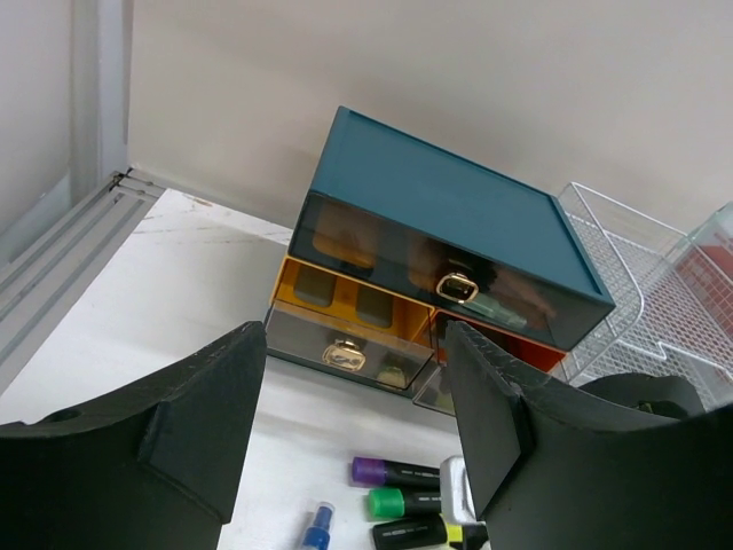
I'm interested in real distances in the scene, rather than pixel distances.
dist pixel column 431, row 256 to pixel column 166, row 24? Tell me briefly.
Answer: roughly 48.4 cm
What's the distance from my viewpoint to pixel column 431, row 256? Tell me briefly.
Answer: Somewhere near 42.5 cm.
For this image, is pixel column 46, row 394 less than 31 cm away from the camera?
Answer: no
